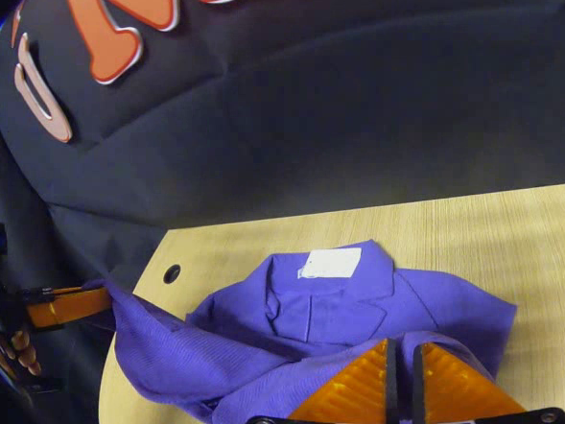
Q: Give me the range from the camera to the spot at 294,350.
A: 33.5 centimetres
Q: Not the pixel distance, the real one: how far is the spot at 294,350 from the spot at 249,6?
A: 39.8 centimetres
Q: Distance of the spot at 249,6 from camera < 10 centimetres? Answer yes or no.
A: no
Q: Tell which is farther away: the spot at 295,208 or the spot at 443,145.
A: the spot at 295,208
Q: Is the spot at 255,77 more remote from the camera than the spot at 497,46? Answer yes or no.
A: yes
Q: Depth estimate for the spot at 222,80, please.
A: 29.1 centimetres
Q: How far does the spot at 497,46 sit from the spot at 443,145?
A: 14.3 centimetres
